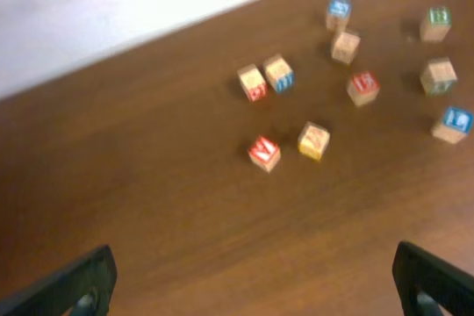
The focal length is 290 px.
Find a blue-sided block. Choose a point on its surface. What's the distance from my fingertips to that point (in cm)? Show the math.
Where the fingertips would meet: at (253, 259), depth ≈ 9.5 cm
Blue-sided block: at (459, 118), depth ≈ 36.2 cm
Ahead = object depth - fingertip depth = 36.2 - 9.5 = 26.7 cm
Right of the fingertips ≈ 26.2 cm
Down from the fingertips ≈ -8.6 cm
Total distance = √(ahead² + right² + down²) = √(26.7² + 26.2² + (-8.6)²) = 38.4 cm
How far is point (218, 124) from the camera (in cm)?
43.9
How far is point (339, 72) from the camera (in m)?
0.45
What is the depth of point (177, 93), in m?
0.47
